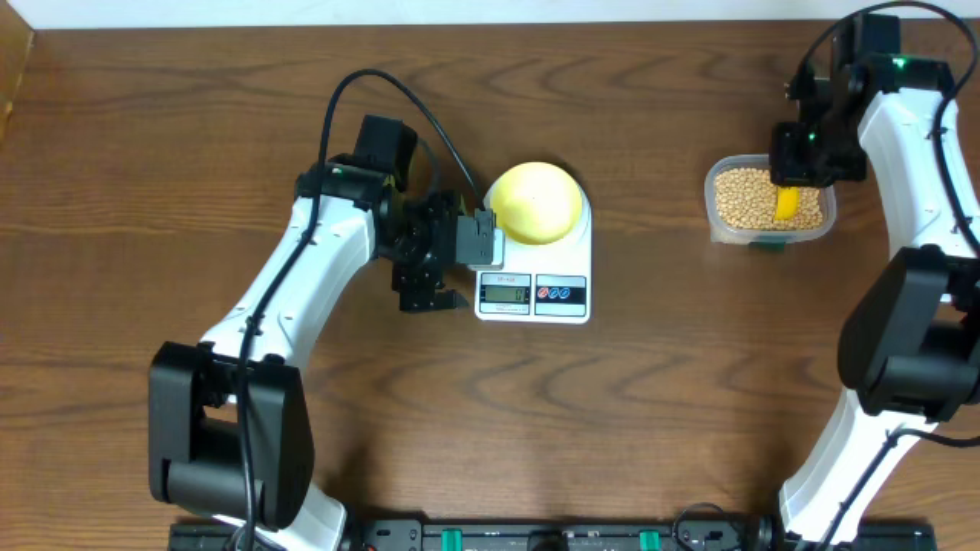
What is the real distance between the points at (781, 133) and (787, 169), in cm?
4.2
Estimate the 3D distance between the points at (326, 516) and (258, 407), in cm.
26.3
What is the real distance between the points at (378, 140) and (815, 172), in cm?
48.0
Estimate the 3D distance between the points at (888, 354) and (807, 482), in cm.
19.9
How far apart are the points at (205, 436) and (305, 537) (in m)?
0.185
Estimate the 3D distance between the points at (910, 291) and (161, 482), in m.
0.524
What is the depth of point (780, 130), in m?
0.789
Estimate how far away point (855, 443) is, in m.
0.573
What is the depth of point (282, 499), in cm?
46.3
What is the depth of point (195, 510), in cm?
48.7
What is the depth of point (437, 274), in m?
0.744
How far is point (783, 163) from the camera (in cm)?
78.2
